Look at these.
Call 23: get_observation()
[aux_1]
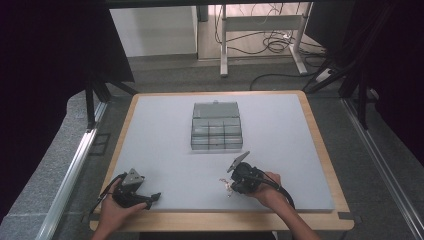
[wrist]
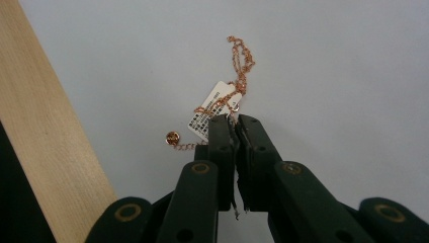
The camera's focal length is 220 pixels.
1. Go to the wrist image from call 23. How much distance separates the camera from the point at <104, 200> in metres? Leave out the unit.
0.133
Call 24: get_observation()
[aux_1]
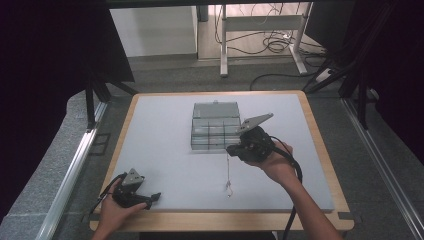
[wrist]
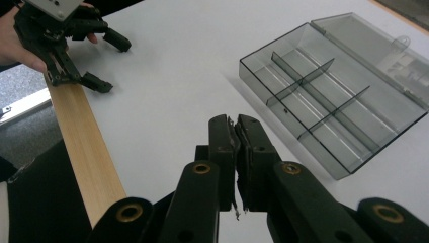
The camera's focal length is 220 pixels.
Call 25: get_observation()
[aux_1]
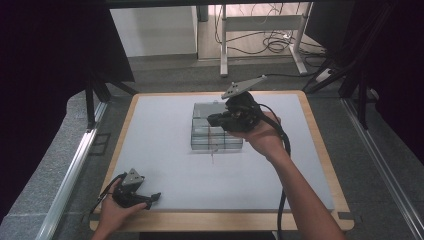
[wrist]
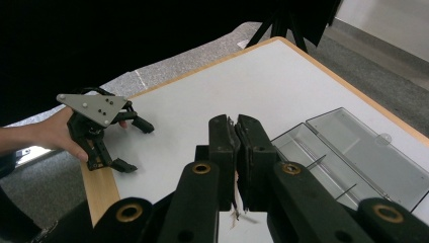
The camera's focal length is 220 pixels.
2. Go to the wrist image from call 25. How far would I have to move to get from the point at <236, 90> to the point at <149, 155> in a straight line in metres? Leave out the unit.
0.233
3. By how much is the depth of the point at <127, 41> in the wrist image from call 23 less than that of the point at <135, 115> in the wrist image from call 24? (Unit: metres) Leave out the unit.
0.186
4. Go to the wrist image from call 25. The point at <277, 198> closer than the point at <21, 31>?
Yes.
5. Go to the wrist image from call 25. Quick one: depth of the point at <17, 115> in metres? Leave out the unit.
1.109
